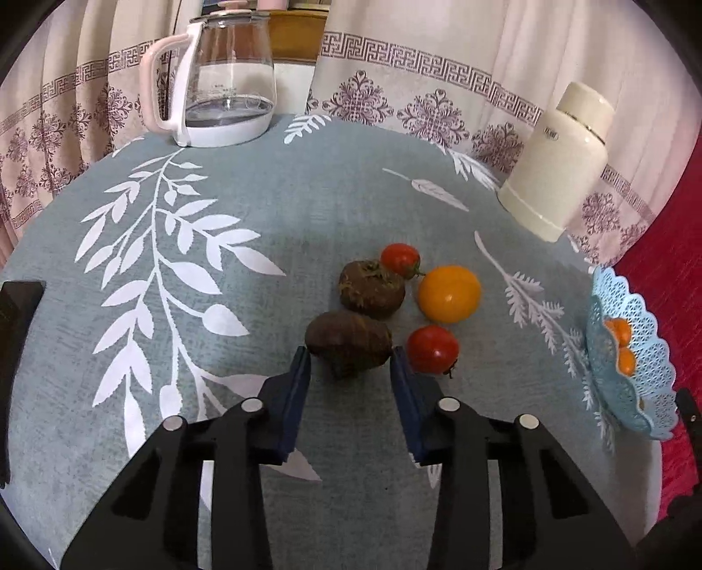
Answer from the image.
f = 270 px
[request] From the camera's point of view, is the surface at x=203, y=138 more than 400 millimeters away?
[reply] Nope
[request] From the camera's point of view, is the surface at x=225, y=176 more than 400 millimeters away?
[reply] Nope
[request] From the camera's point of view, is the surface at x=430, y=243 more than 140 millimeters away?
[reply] Yep
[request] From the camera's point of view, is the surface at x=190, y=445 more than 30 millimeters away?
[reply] Yep
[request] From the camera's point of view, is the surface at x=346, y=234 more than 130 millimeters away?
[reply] Yep
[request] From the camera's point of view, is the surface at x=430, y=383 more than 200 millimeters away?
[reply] Nope
